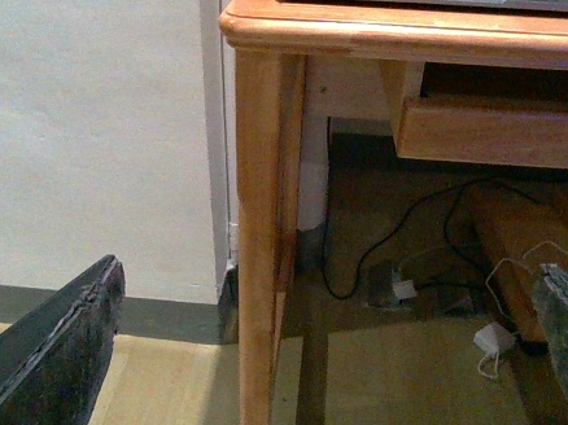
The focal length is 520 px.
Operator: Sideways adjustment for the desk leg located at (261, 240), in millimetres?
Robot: Left by 28 mm.
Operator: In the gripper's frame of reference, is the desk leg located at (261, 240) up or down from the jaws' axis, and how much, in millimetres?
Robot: Down by 234 mm.
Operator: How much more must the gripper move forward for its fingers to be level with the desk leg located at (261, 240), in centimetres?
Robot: 31.5 cm.
